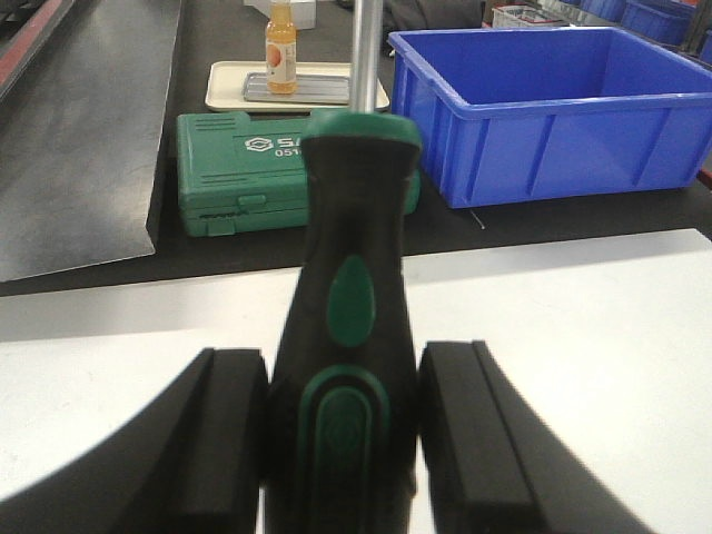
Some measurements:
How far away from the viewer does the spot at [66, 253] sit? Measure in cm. 67.0
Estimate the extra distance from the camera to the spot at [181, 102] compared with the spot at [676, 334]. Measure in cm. 40.8
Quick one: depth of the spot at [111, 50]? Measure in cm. 131.0
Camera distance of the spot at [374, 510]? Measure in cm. 9.9
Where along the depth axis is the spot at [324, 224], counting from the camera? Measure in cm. 11.0
